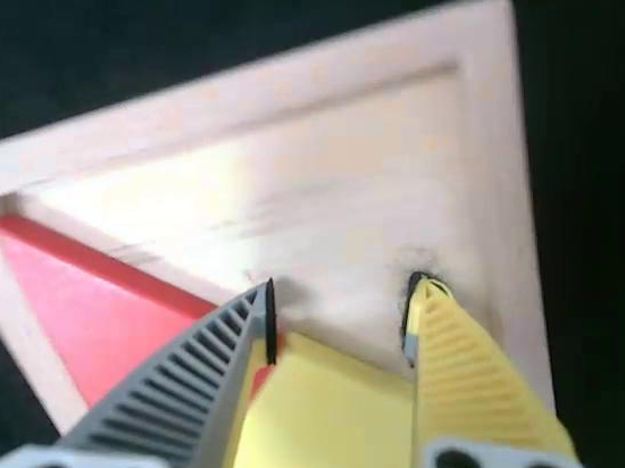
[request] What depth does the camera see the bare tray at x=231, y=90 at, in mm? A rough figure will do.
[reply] about 101mm
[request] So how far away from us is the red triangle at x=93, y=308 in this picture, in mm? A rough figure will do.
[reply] about 120mm
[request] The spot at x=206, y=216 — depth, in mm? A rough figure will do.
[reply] about 118mm
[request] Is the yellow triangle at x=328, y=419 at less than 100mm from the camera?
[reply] no
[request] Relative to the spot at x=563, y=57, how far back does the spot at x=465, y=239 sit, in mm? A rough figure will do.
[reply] about 20mm
